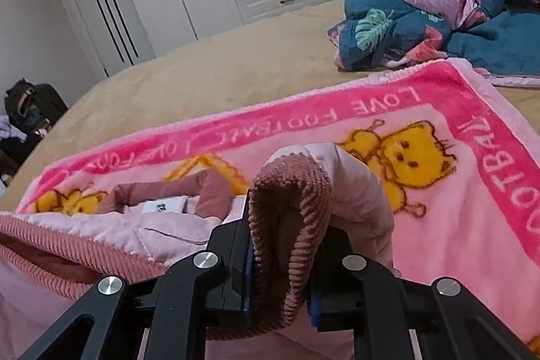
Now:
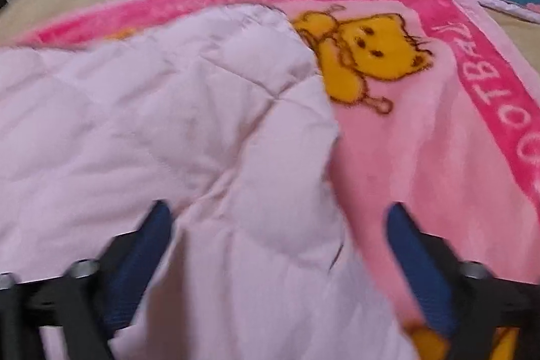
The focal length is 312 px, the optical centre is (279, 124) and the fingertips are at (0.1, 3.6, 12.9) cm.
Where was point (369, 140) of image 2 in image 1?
[408, 239]
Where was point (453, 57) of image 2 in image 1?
[473, 156]
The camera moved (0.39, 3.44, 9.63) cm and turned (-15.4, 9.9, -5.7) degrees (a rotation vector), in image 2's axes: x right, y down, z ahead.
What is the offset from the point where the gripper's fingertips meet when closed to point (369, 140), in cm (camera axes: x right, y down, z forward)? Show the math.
In image 1: (408, 239)
Lens distortion: too large to triangulate
Depth by eye ≈ 23.7 cm
Right of the camera ≈ 7.0 cm
Down from the camera ≈ 1.3 cm
Offset = (right, down, depth) - fingertips = (7.0, 1.3, 23.7) - (0.1, 3.6, 12.9) = (6.9, -2.3, 10.8) cm
Between the fingers? no
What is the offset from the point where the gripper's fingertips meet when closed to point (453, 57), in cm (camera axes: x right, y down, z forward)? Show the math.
In image 1: (473, 156)
Lens distortion: too large to triangulate
Depth by eye ≈ 28.5 cm
Right of the camera ≈ 18.2 cm
Down from the camera ≈ -7.0 cm
Offset = (right, down, depth) - fingertips = (18.2, -7.0, 28.5) - (0.1, 3.6, 12.9) = (18.1, -10.6, 15.6) cm
Between the fingers? no
